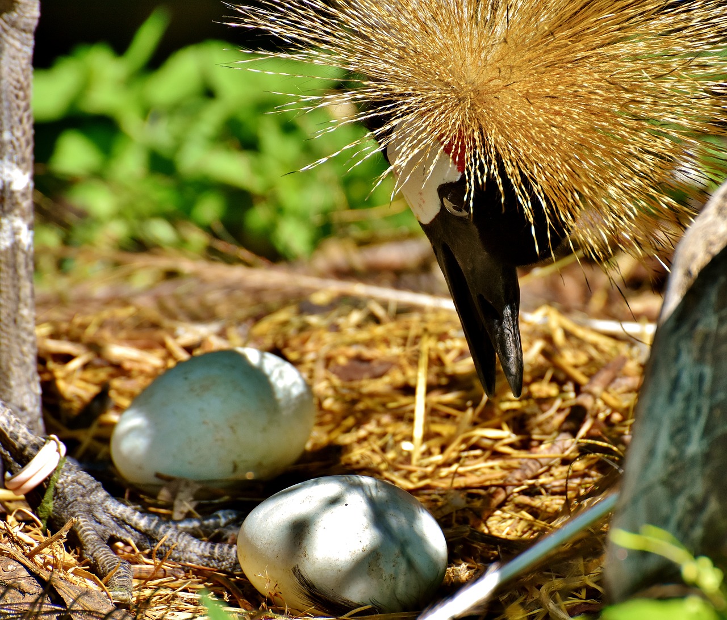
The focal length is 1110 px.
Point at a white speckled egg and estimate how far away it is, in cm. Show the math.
Pixel: (343, 547)
Opposite edges: (237, 541), (446, 552)
Size in pixels = sqrt((446 - 237)^2 + (552 - 541)^2) = 209 px
Real size ≈ 8.0 cm
Distance = focal length * real size / size in pixels = 1110 * 8.0 / 209 = 42.5 cm
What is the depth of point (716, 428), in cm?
34.3
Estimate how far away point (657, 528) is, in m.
0.333
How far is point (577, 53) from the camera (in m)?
0.456
